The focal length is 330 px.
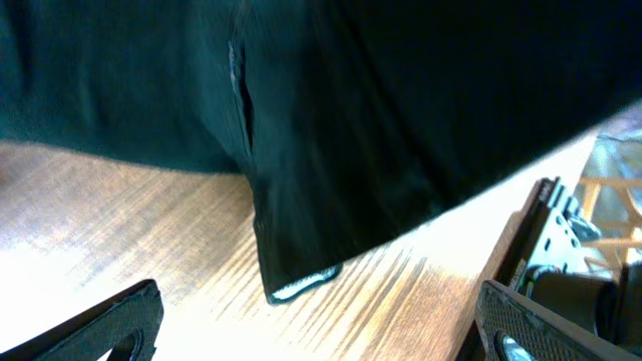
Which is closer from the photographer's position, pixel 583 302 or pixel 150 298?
pixel 150 298

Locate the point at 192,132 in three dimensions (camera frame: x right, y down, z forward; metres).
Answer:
(-0.083, -0.031, 0.208)

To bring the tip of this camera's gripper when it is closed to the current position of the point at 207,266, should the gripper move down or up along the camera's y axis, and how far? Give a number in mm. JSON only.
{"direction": "down", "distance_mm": 20}

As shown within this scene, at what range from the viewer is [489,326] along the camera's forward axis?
8.9 cm

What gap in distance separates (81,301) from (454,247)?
29.1 centimetres

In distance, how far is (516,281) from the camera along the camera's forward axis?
317 mm

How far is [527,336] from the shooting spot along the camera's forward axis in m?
0.073

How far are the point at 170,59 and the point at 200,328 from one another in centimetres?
16.9

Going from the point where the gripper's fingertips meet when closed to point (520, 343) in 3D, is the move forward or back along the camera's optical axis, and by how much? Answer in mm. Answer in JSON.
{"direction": "back", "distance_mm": 19}

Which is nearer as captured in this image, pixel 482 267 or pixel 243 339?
pixel 243 339

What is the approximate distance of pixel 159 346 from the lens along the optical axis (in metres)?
0.189

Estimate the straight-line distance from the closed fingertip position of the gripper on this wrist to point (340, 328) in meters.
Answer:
0.170

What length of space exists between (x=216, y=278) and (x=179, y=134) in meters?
0.094

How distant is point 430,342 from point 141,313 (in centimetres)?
27.0

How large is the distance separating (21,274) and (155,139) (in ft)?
0.311

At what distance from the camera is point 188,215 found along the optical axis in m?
0.202

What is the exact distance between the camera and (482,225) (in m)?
0.332

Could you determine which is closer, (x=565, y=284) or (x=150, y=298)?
(x=150, y=298)

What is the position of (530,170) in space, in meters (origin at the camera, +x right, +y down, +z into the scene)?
(0.245, -0.012, 0.380)

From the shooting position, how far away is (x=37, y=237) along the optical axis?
0.548 feet

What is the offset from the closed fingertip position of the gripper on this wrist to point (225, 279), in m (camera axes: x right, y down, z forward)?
(-0.061, 0.029, 0.114)

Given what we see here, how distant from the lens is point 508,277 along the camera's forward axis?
32.6 cm

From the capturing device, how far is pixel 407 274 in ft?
0.921

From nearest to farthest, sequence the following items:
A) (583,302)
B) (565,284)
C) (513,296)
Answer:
(513,296) → (583,302) → (565,284)

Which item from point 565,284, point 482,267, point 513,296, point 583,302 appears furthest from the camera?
point 482,267

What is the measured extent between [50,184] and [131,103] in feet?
0.199

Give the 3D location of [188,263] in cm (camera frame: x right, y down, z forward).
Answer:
(-8.2, 5.0, 20.0)
